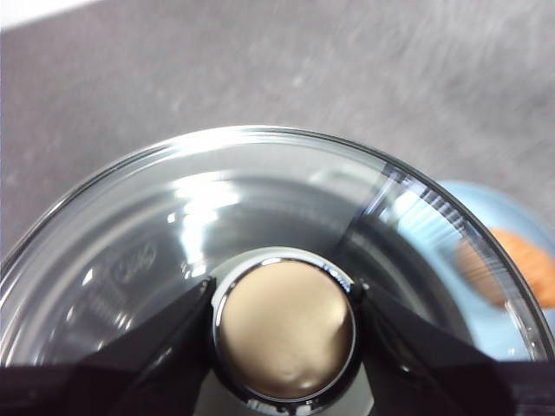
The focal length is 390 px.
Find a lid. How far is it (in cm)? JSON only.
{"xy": [203, 198], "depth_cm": 19.2}
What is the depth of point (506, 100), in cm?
52.6
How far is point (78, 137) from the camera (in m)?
0.423
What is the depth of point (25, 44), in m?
0.489
